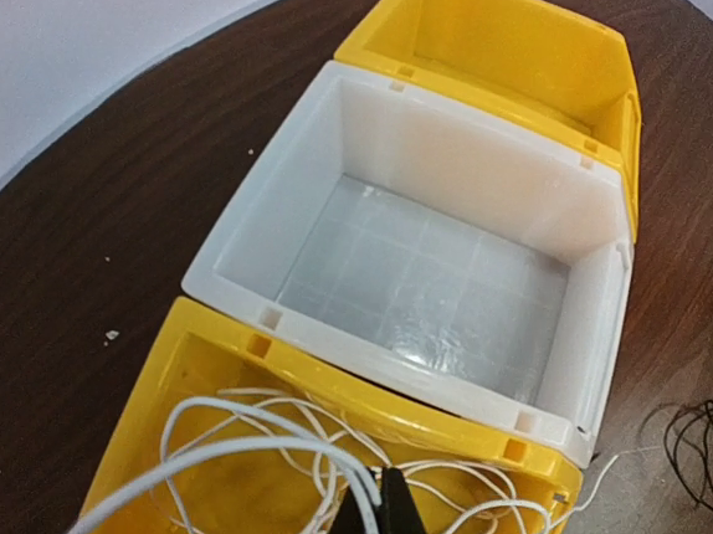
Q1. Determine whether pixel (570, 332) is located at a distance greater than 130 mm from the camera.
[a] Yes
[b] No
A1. a

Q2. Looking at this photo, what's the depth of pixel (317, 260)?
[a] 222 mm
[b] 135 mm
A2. a

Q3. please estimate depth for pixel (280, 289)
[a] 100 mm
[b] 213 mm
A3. b

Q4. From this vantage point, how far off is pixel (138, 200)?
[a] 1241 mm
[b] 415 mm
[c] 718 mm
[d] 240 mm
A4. d

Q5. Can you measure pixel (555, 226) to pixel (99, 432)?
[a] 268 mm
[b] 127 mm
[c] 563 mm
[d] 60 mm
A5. a

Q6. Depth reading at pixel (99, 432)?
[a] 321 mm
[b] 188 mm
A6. b

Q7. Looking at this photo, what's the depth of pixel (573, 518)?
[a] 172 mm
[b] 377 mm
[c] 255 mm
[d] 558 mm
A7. a

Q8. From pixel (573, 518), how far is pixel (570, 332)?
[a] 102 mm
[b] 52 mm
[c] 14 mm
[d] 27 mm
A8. a

